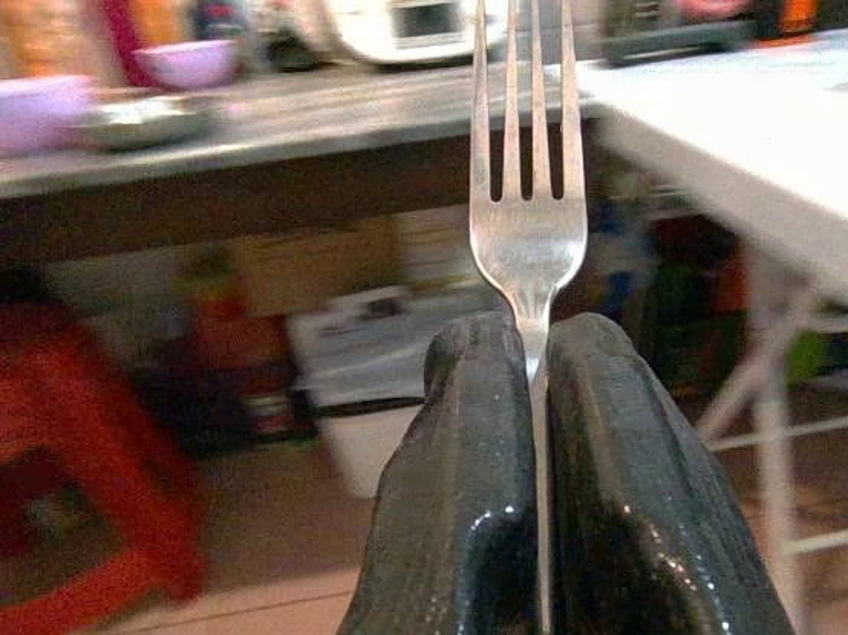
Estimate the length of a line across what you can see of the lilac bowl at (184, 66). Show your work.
True size ≈ 13.4 cm
Edge pixels: (148, 71), (236, 60)
Size in pixels = √((236 − 148)² + (71 − 60)²) = 89 px
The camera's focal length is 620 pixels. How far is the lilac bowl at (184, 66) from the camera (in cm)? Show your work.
Distance from the camera = focal length × true size ÷ size in pixels = 620 × 13.4 ÷ 89 = 93.3 cm
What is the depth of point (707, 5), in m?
0.861
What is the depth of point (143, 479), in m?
0.917
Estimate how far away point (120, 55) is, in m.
1.051
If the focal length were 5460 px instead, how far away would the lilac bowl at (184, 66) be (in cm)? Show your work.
Distance from the camera = focal length × true size ÷ size in pixels = 5460 × 13.4 ÷ 89 = 822.1 cm
